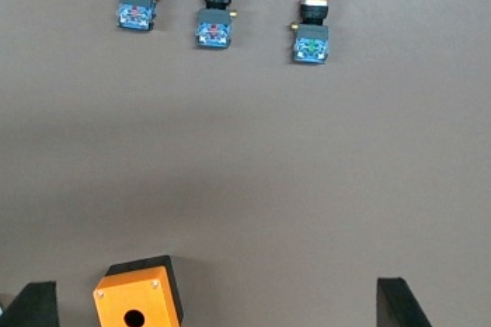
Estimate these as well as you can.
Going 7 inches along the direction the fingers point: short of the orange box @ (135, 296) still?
Yes.
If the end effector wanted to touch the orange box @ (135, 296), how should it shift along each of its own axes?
10.8 centimeters to the left, 19.8 centimeters down, 37.9 centimeters forward.
